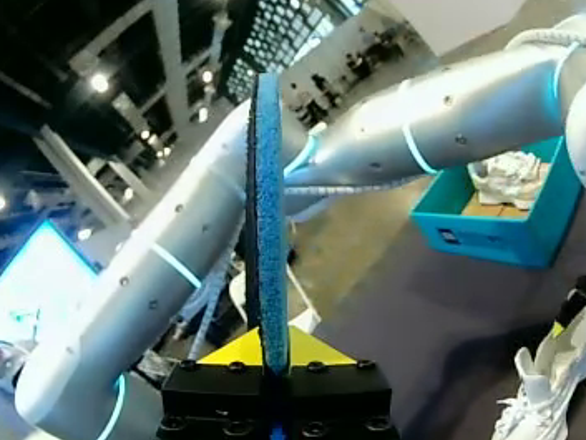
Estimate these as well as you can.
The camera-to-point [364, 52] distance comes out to 7.05 m.
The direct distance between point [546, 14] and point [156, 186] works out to 8.19 m.
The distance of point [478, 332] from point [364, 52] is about 7.67 m.
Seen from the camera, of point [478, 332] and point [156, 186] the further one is point [156, 186].
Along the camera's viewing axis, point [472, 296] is 0.68 m out.
